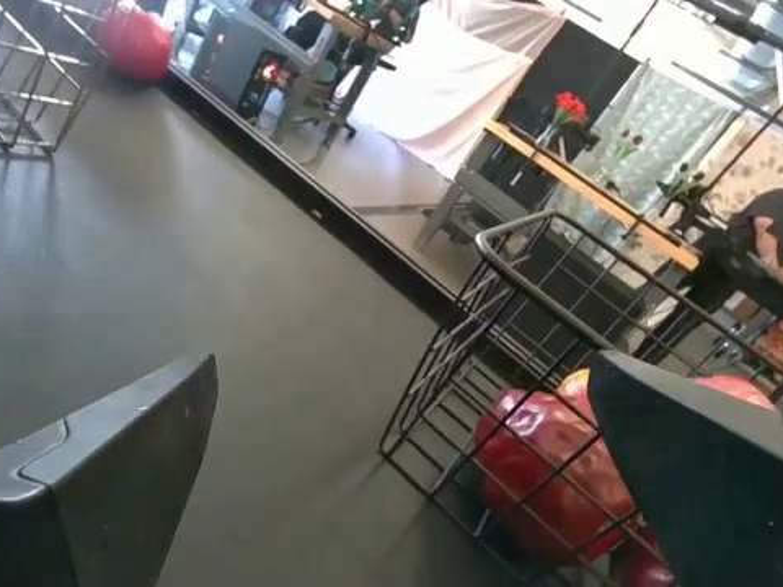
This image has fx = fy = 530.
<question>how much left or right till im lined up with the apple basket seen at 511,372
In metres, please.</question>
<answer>0.105 m to the right.</answer>
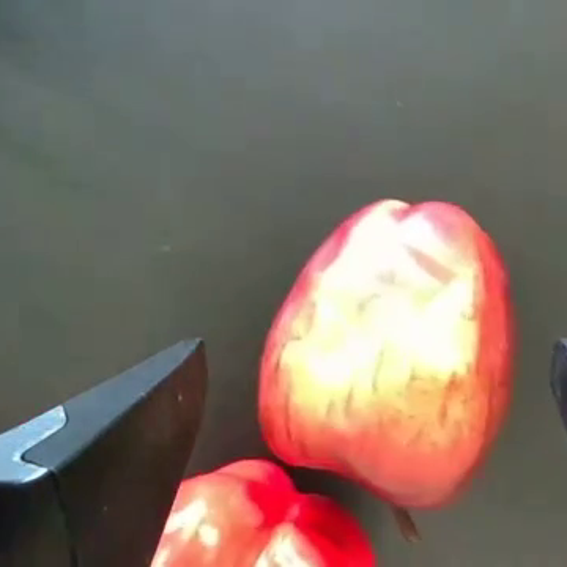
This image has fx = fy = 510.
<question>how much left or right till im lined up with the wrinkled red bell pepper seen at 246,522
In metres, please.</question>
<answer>0.035 m to the left.</answer>
